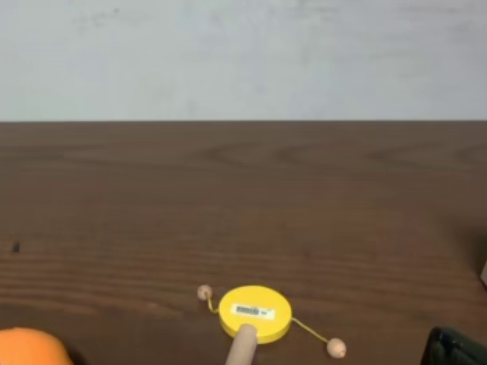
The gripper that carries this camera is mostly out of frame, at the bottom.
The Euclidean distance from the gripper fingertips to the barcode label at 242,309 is 8.8 inches.
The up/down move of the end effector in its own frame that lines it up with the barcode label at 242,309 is 5.4 inches down.
